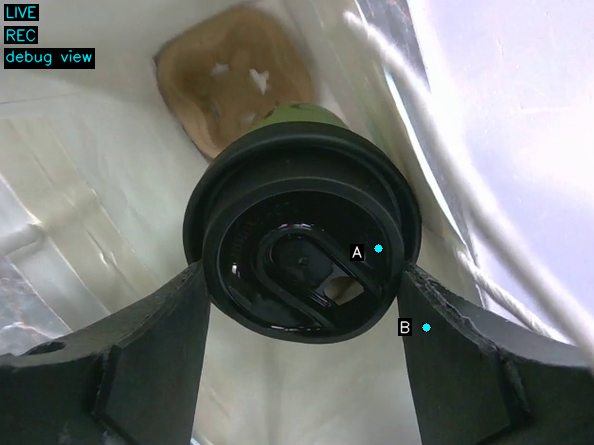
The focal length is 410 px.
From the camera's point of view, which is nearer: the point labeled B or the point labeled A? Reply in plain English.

The closer one is the point labeled B.

